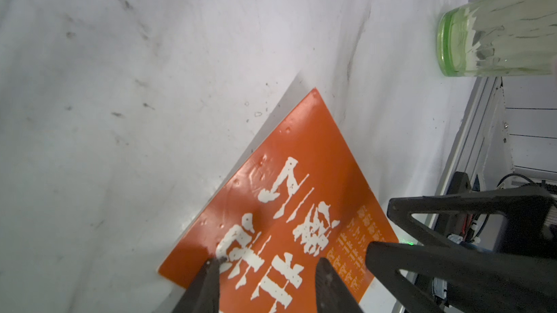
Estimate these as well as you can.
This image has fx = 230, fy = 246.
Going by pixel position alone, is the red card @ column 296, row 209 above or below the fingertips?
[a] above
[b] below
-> a
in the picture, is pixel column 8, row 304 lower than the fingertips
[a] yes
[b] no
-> a
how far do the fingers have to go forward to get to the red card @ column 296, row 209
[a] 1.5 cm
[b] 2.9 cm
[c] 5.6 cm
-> b
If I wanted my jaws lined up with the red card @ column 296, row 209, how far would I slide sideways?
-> 1.9 cm right.
